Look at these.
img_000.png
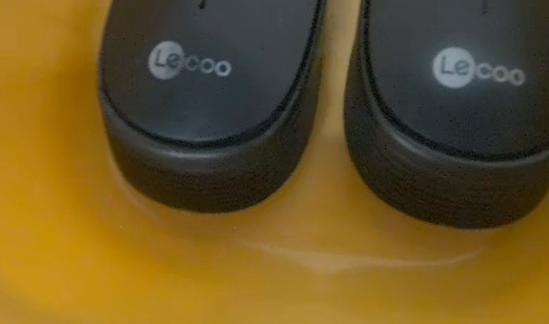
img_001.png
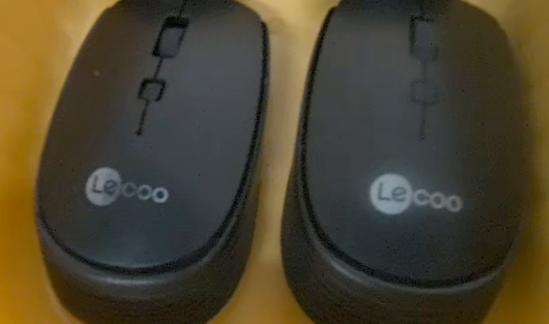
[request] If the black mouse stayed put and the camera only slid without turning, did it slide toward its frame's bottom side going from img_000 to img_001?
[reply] No.
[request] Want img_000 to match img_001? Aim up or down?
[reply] Up.
